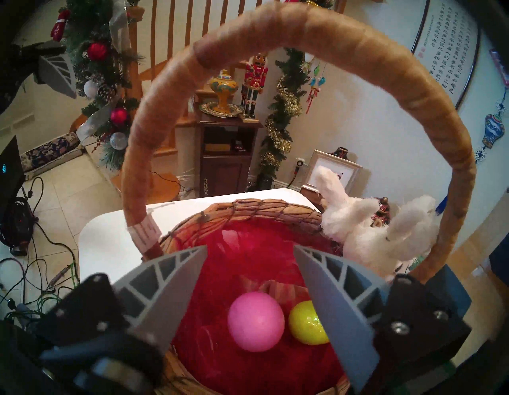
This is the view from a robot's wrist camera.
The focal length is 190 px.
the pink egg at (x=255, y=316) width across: 3.8 cm
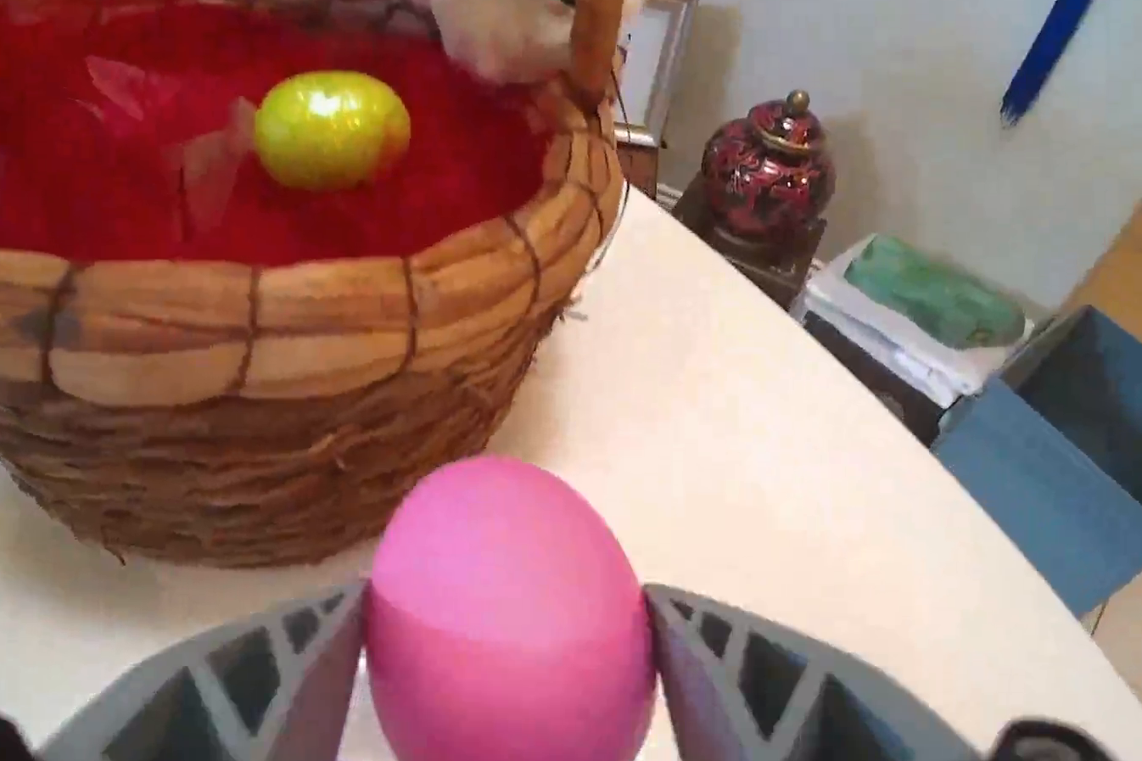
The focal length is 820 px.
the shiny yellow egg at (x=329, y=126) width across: 4.4 cm
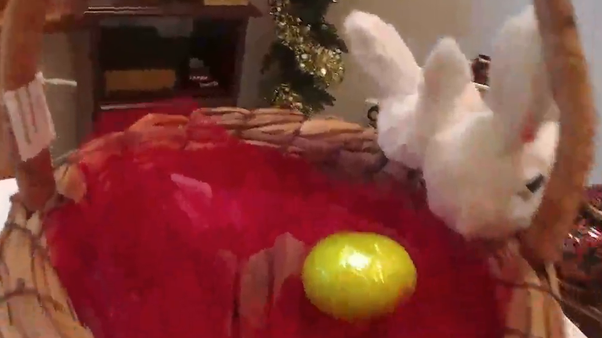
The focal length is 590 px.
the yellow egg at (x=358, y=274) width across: 4.4 cm
